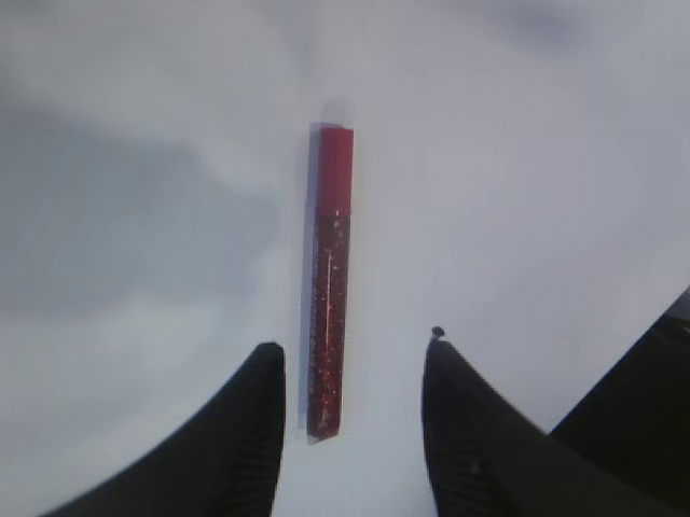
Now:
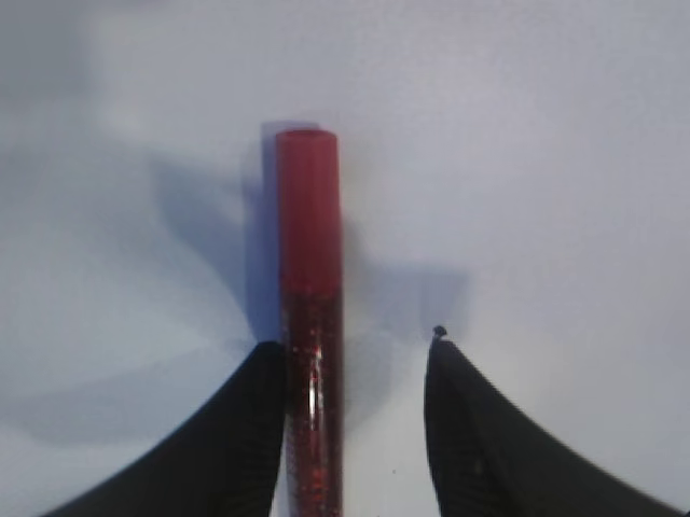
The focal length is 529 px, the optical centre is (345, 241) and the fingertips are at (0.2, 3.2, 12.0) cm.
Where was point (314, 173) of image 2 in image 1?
[341, 149]
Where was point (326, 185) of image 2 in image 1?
[346, 158]
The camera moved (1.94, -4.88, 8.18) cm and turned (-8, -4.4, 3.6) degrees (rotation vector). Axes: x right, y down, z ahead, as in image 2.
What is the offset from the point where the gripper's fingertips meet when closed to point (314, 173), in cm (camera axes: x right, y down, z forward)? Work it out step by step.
Match in image 1: (341, 149)
Lens distortion: small
Corrected for the turn = (341, 149) rotated by (8, 4.4, -3.6) degrees = (374, 69)
Shift in y = 69 − 173 = -104 px
Pixels from centre = 69 − 241 = -172 px
Depth = (focal length × move down − pixels from centre × move ahead) / shift = (529 × (-4.88) − (-172) × 8.18) / (-104) = (-2581.52 − (-1406.96)) / (-104) = -1174.56 / (-104) = 11.3 cm
Right of the camera = (x − centre x) × depth / focal length = (314 − 345) × 11.3 / 529 = -0.7 cm
Down from the camera = (y − centre y) × depth / focal length = (173 − 241) × 11.3 / 529 = -1.5 cm
From the fingertips = (right, down, depth) − fingertips = (-0.7, -1.5, 11.3) − (0.2, 3.2, 12.0) = (-0.9, -4.7, -0.7) cm
Is that point where the fingertips would close? no
